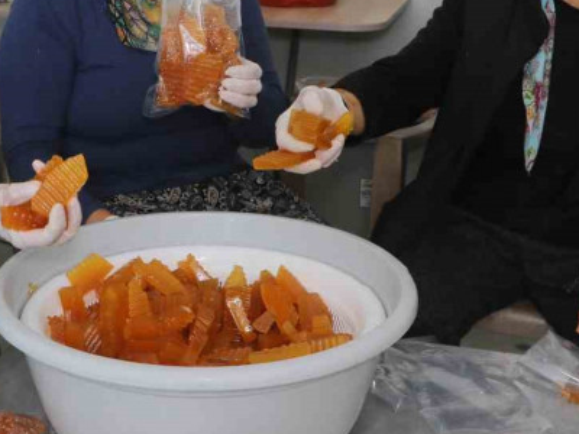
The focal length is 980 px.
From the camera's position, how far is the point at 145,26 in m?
1.99

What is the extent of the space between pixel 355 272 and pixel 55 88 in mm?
886

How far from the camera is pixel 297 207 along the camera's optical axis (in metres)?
2.21

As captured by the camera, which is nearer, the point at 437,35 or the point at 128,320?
the point at 128,320

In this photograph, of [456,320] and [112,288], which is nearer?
[112,288]

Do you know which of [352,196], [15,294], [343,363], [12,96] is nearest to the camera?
[343,363]

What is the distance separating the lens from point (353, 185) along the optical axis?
3.25 meters

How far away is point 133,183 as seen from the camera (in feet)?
6.72

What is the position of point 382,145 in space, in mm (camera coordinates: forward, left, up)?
(2246, -208, 162)

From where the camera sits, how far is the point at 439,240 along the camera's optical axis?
6.85 feet

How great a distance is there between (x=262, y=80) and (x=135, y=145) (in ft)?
1.05

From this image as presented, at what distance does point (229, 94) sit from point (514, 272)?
700 mm

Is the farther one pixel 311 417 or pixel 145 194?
pixel 145 194

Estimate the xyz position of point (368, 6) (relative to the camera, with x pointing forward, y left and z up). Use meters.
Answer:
(3.21, -0.25, 0.68)

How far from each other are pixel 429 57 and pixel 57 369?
4.29 feet

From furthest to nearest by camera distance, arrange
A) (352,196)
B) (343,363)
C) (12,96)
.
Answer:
(352,196)
(12,96)
(343,363)

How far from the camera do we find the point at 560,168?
2.02 meters

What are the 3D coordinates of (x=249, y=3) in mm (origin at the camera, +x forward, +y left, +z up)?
(2175, 88, 475)

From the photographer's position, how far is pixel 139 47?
1979mm

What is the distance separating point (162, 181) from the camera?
2.07 meters

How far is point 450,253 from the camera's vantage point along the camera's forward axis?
2.05m

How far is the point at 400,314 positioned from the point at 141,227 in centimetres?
42

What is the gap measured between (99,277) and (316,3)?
6.86 ft
